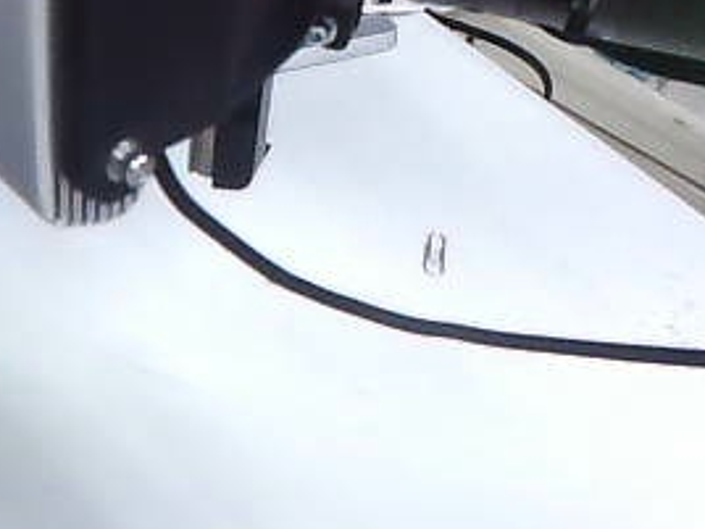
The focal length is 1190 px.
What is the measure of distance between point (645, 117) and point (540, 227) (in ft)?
0.803

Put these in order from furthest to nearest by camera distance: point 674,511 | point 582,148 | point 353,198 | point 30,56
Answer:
point 582,148 → point 353,198 → point 674,511 → point 30,56

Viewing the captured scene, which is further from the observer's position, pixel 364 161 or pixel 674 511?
pixel 364 161

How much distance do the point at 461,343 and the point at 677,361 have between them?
0.301 ft

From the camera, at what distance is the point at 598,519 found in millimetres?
374

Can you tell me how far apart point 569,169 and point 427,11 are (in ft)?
0.428

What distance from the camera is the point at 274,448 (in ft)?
1.114

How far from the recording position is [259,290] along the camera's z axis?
1.280 ft

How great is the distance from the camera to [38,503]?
0.291 meters

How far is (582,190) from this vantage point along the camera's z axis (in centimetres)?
52.9

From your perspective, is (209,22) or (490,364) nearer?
(209,22)

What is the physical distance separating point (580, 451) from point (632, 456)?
0.020 meters

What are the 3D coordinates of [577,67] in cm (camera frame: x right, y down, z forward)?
(12.7, -11.3, 71.2)

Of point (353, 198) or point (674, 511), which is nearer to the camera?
point (674, 511)

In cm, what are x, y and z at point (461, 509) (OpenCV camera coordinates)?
(3.1, 7.1, 35.2)

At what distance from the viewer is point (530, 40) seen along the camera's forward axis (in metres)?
0.716

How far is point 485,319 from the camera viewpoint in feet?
1.406

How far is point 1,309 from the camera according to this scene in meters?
0.336

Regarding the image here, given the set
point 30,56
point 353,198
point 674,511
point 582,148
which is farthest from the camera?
point 582,148

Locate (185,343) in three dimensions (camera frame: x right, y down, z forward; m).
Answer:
(-0.050, 0.024, 0.357)

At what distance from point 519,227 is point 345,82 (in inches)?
3.89

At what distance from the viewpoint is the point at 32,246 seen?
36.2 centimetres

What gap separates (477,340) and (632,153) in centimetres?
33.3
